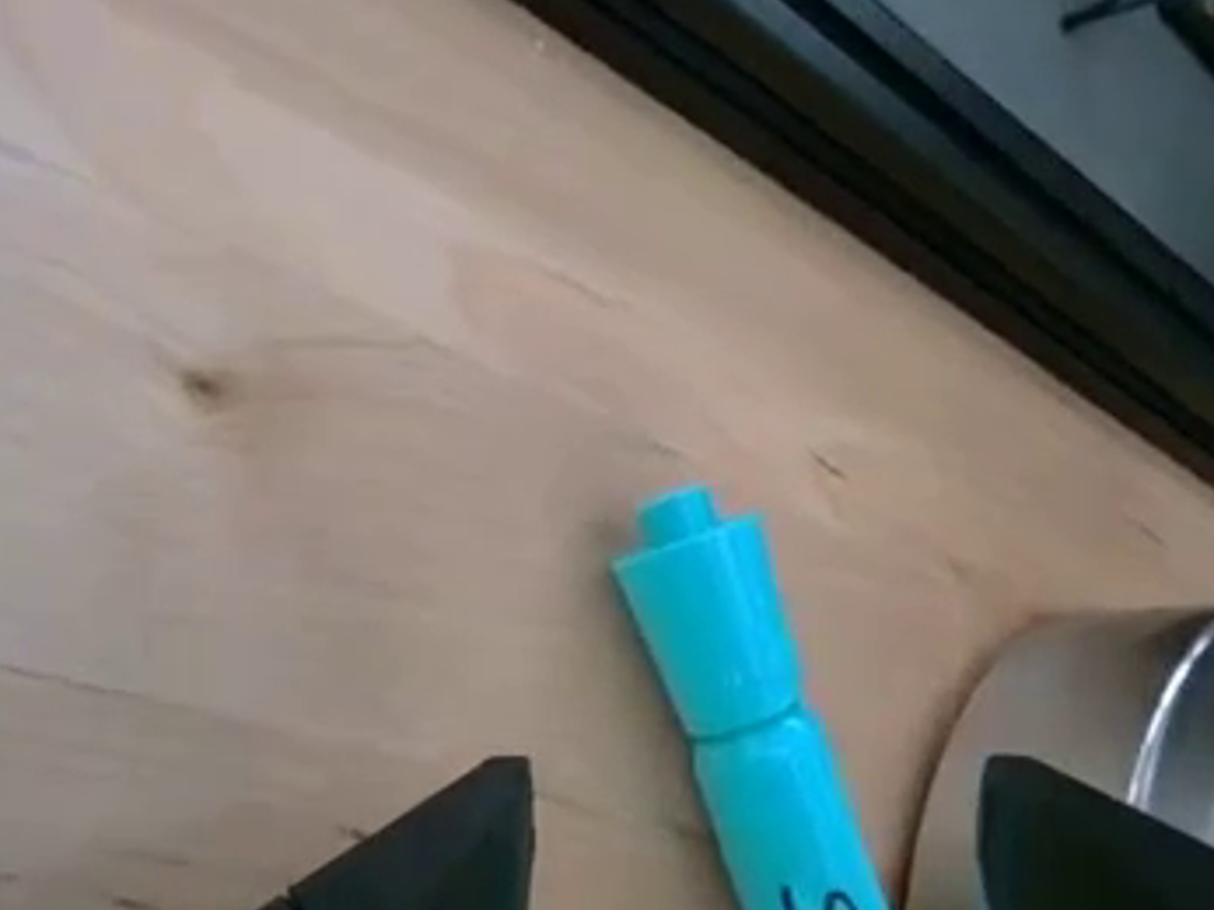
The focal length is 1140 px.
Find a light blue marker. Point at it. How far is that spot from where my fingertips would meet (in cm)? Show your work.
Where the fingertips would meet: pixel (724, 801), depth ≈ 11.0 cm
Light blue marker: pixel (697, 572), depth ≈ 12.9 cm
Forward = object depth − fingertip depth = 12.9 − 11.0 = 1.9 cm
Right of the fingertips ≈ -0.1 cm
Down from the fingertips ≈ -2.3 cm
Total distance = √(forward² + right² + down²) = √(1.9² + (-0.1)² + (-2.3)²) = 3.0 cm
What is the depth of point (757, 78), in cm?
15.5
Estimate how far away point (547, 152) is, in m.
0.14
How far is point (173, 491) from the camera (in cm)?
10.3
